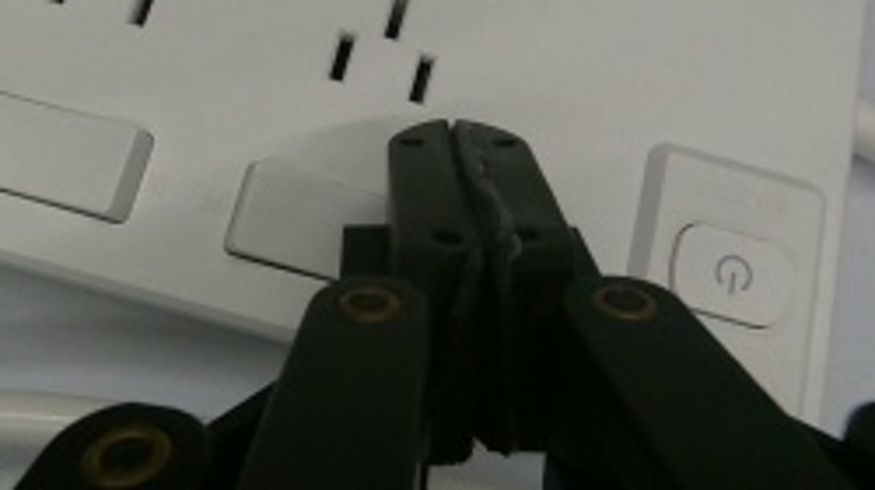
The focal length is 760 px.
Operator: What's the real length of the power button at x=729, y=267, longest dimension?
A. 0.039 m B. 0.018 m
Robot: B. 0.018 m
Operator: Does the power button at x=729, y=267 stretch wider than 0.03 m?
A. No B. Yes
Robot: A. No
Operator: If I'm looking through this camera, how far away is the power strip at x=71, y=5?
A. 0.014 m B. 0.115 m C. 0.028 m D. 0.056 m
Robot: B. 0.115 m
Operator: Find the depth of the power button at x=729, y=267.
A. 0.112 m B. 0.421 m C. 0.271 m D. 0.174 m
Robot: A. 0.112 m
